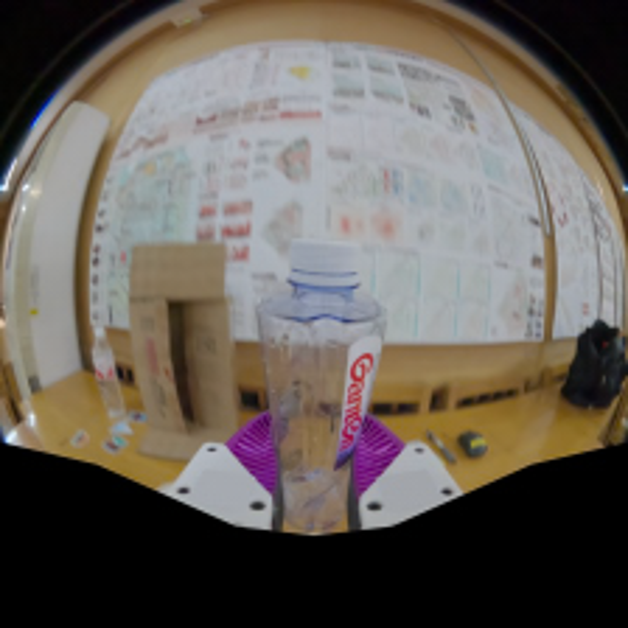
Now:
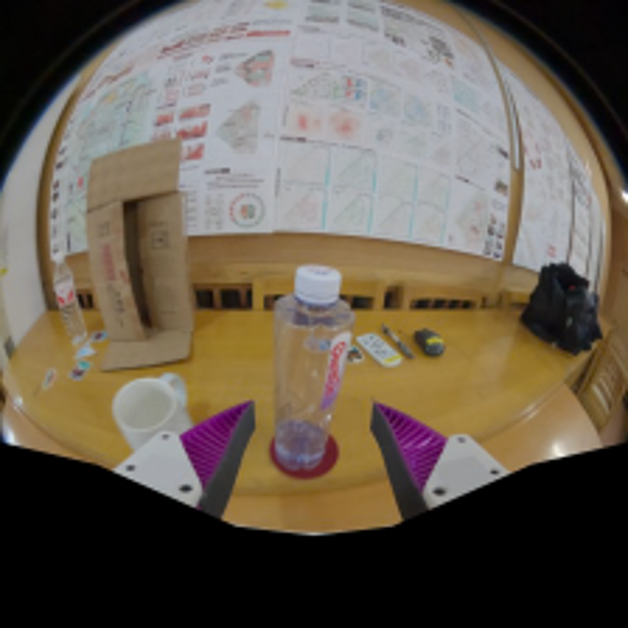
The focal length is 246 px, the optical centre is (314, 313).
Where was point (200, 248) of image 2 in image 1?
[247, 351]
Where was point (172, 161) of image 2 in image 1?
[218, 267]
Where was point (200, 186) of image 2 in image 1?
[247, 290]
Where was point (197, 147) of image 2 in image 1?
[242, 248]
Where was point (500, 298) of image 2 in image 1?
[542, 377]
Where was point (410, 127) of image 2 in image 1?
[448, 218]
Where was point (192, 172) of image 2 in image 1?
[238, 274]
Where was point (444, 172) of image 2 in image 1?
[484, 262]
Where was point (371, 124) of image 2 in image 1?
[411, 222]
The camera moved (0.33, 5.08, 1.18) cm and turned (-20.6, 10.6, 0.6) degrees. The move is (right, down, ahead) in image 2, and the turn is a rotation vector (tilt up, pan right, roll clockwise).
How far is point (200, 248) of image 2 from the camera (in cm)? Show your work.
In image 1: (247, 351)
Lens distortion: too large to triangulate
Depth by eye ≈ 57.2 cm
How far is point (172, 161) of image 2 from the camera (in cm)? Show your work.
In image 1: (218, 267)
Lens distortion: too large to triangulate
Depth by eye ≈ 31.4 cm
